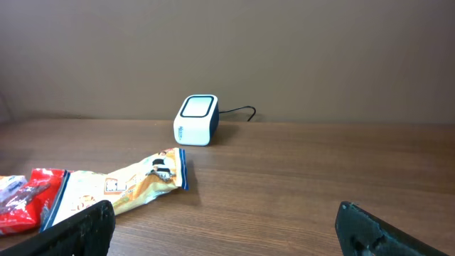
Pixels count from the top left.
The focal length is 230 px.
Input: Let me know the depth of the packet at x=131, y=185. I need it in cm. Just the number.
Output: 35.8
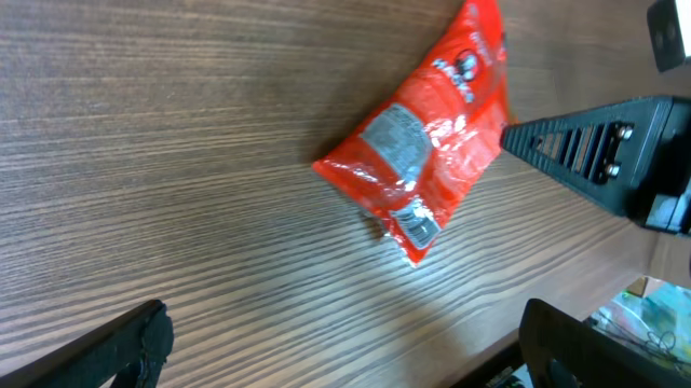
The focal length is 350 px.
Input: Let me know the depth of the bag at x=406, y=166. I need it in cm. Just the number.
Output: 20.5
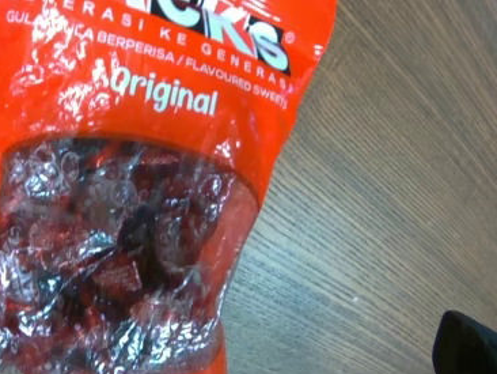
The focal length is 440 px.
Input: Let me know the depth of the bag at x=155, y=31. I need it in cm. Just the number.
Output: 11.4
